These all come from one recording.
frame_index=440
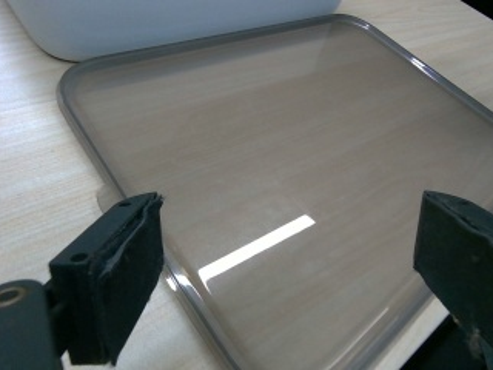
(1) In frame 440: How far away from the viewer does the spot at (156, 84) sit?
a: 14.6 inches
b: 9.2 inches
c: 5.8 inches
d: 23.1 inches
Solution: b
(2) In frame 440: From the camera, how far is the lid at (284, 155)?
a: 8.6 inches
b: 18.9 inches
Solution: a
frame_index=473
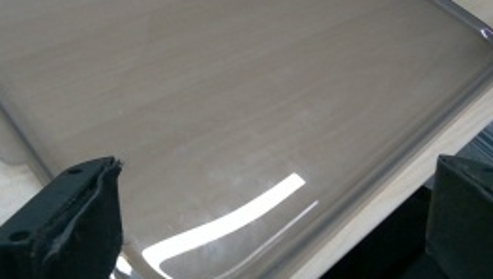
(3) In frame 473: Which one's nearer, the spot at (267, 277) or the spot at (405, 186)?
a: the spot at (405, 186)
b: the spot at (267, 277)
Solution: b
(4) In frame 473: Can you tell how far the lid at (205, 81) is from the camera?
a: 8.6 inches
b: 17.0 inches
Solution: a
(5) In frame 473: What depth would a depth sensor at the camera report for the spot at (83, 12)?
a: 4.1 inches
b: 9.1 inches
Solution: b
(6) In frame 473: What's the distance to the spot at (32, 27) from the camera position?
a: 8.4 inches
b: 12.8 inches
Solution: a
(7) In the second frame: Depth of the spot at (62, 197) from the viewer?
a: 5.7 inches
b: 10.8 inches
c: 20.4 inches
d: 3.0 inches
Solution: d
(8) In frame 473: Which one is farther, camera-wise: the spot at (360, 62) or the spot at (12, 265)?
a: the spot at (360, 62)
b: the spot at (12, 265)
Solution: a
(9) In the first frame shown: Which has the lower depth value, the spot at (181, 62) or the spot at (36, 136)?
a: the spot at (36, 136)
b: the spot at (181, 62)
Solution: a
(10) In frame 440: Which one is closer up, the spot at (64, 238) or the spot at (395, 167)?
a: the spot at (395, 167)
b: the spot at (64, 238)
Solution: b
